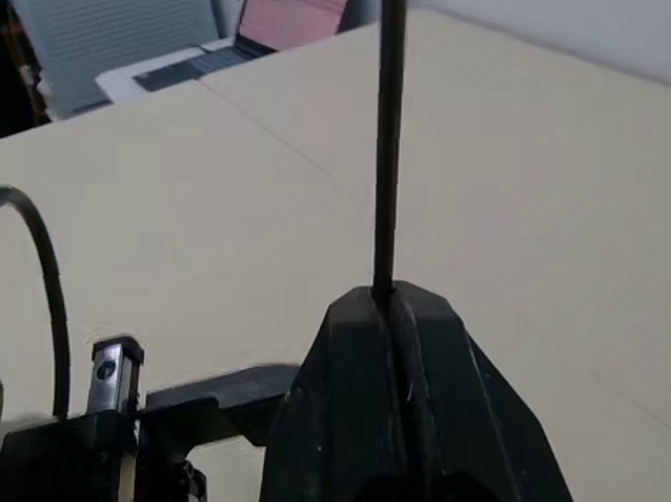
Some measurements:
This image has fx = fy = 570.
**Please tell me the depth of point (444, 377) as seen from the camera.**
Around 6.8 cm.

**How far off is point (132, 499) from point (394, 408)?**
I'd say 9.4 cm.

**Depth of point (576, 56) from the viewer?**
72.3 cm.

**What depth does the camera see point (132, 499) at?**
Its depth is about 13.0 cm.

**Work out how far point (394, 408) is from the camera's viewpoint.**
That's 6.5 cm.

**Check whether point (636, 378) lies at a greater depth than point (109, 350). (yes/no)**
yes

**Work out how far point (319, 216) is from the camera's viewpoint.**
I'd say 48.3 cm.

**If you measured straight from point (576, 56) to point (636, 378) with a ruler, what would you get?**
About 52.8 cm apart.

